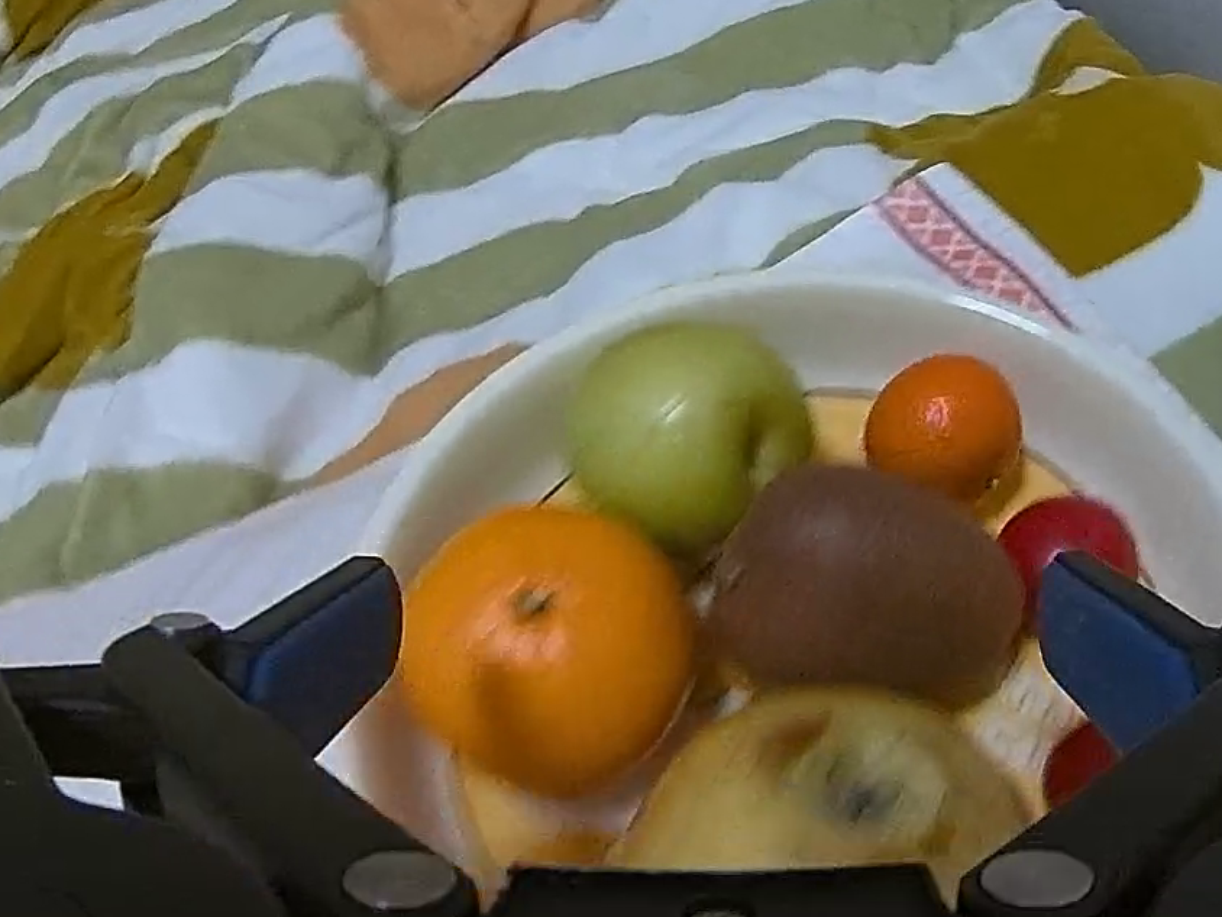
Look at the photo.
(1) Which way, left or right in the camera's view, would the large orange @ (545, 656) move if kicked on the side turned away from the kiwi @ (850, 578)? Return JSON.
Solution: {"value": "right"}
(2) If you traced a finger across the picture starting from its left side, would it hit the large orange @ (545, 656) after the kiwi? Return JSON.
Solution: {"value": "no"}
